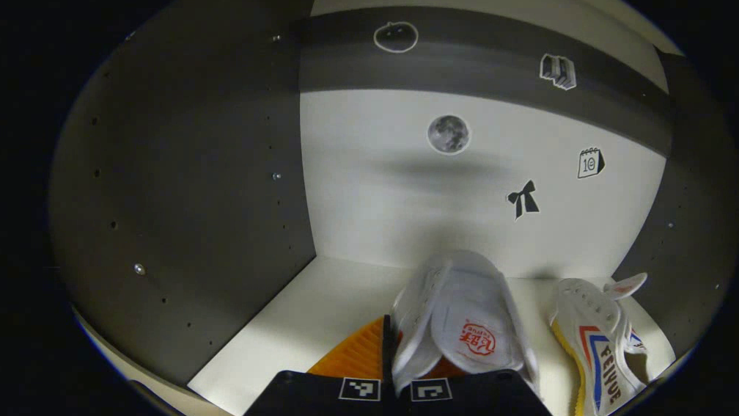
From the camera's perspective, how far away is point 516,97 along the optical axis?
154 millimetres

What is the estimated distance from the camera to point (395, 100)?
19.2 cm

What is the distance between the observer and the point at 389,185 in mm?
241

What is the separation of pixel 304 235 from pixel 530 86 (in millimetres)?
316

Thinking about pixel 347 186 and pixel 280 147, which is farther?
pixel 347 186

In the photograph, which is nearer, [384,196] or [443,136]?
[443,136]

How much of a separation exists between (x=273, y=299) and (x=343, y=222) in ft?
0.440

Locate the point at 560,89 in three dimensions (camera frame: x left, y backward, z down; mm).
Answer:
(-165, -131, -127)

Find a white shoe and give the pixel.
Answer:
[461, 320]

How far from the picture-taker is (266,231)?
21.9 centimetres

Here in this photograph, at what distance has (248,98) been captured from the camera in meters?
0.158

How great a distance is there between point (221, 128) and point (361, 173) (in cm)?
14.9

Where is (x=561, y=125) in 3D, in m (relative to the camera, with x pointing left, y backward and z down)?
(-0.172, -0.150, -0.091)

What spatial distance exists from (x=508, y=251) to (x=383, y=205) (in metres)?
0.163

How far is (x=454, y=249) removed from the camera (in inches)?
10.17

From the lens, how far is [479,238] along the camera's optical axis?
0.241 metres

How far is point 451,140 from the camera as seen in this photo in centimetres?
19.6

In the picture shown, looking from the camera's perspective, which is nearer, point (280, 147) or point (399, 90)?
point (399, 90)
